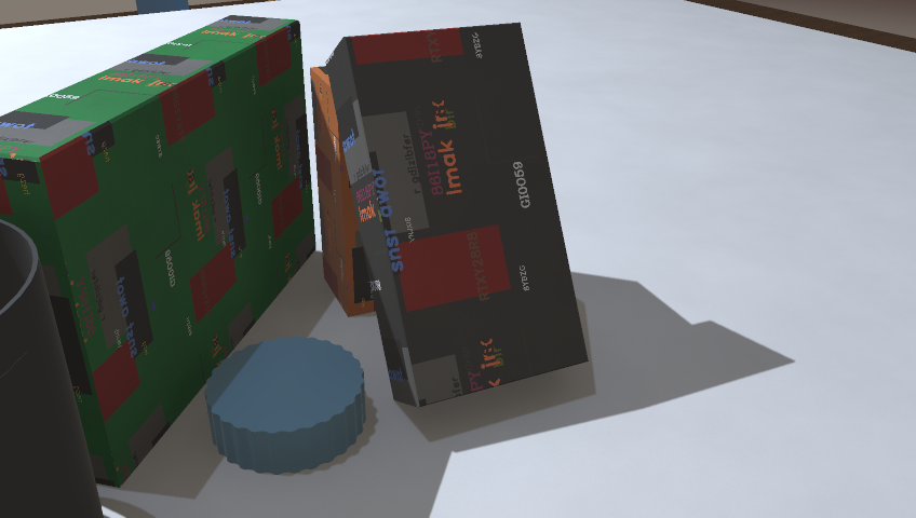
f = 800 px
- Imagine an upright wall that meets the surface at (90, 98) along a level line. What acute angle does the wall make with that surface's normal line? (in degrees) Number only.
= 0
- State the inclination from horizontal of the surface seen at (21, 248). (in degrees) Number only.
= 90
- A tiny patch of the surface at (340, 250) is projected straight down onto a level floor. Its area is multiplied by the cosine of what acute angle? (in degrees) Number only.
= 90
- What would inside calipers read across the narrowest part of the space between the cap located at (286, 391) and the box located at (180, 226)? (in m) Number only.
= 0.011
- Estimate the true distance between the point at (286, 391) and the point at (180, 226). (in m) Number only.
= 0.063
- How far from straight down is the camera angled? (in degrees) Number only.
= 61
